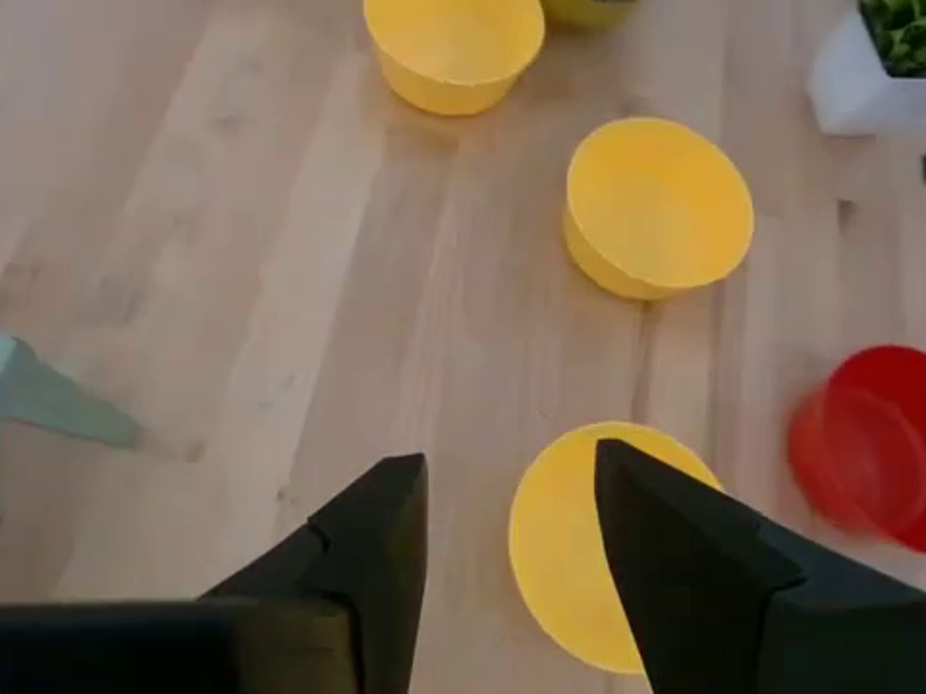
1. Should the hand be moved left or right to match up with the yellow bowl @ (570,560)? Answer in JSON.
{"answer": "right"}
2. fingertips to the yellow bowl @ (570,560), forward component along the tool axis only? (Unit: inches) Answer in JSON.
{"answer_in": 7.3}
